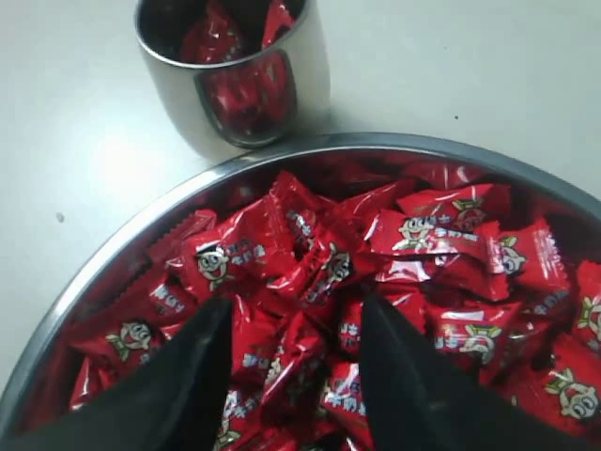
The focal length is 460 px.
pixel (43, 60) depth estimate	283mm
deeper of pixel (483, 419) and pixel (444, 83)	Pixel (444, 83)
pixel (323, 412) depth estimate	144mm
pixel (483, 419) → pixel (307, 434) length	101mm
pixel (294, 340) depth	146mm
